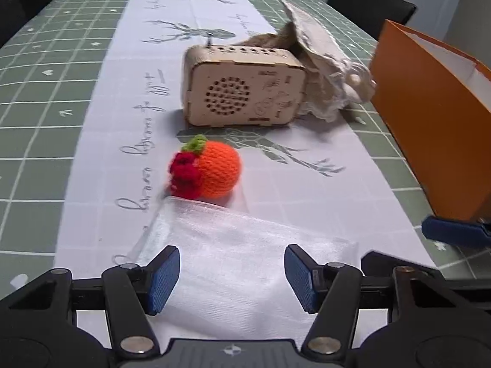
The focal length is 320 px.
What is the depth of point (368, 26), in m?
0.769
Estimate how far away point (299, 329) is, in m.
0.181
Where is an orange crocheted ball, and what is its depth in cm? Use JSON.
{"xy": [207, 169], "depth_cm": 22.0}
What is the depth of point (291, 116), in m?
0.322
